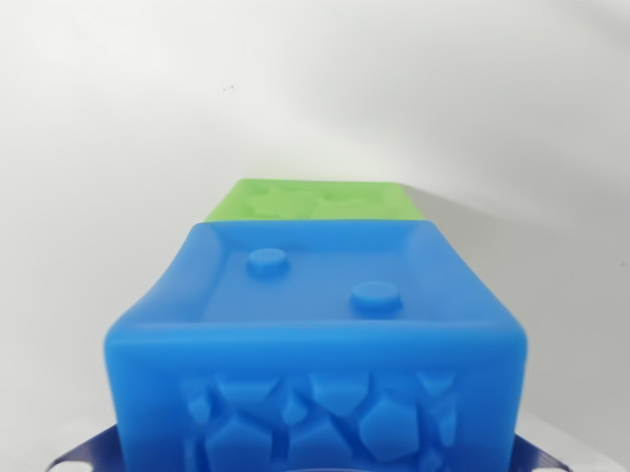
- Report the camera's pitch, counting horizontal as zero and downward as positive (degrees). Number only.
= 73
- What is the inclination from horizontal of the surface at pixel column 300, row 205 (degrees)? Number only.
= 87
